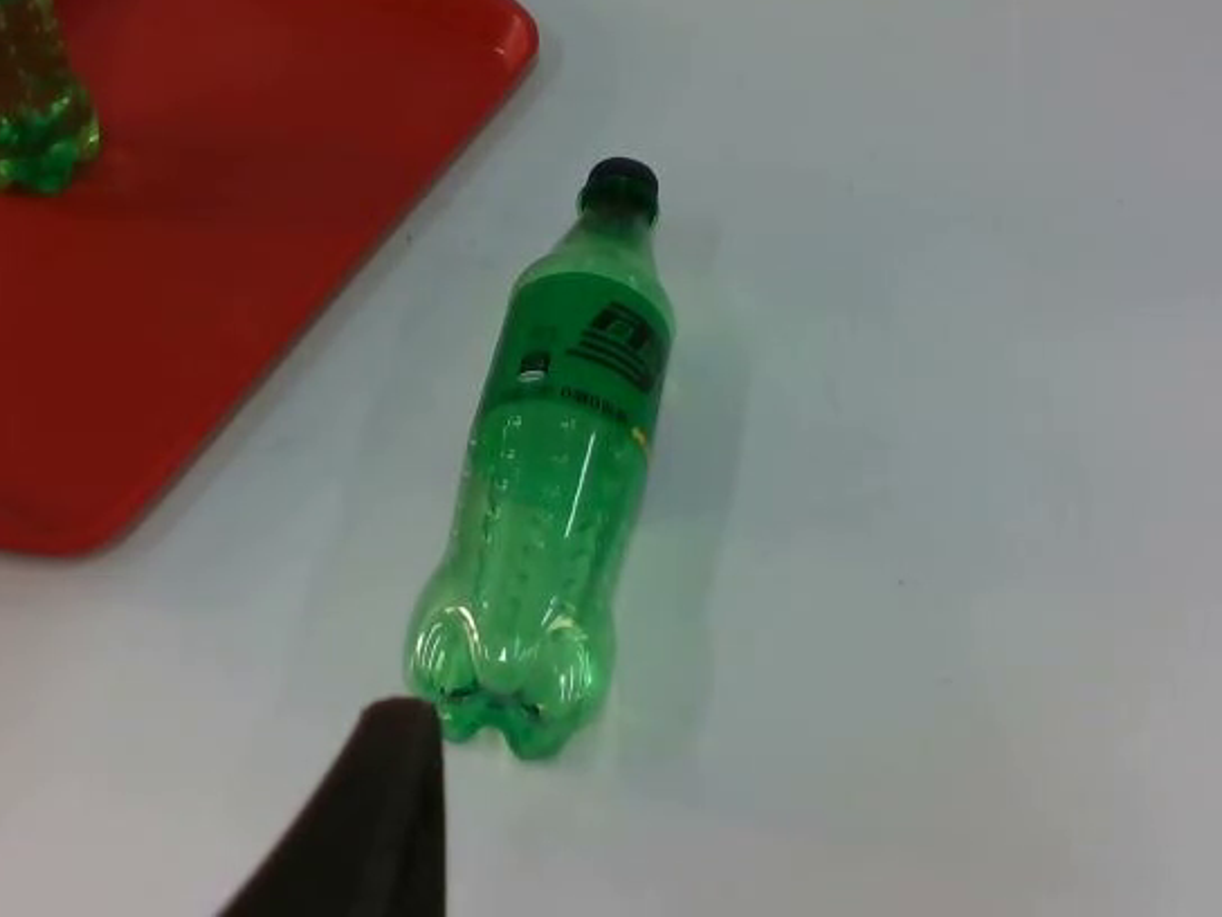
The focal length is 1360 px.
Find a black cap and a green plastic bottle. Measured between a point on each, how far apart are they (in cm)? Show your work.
Black cap: pixel (623, 185), depth ~ 53.0 cm
Green plastic bottle: pixel (553, 459), depth ~ 42.6 cm
Gap in the image plane ~ 10.8 cm
Depth gap = 53.0 - 42.6 = 10.4 cm
Distance = sqrt(gap in the image plane**2 + depth gap**2) = sqrt(10.8**2 + 10.4**2) = 15.0 cm
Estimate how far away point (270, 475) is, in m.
0.498
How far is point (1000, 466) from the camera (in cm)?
48.5
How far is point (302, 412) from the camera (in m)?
0.517
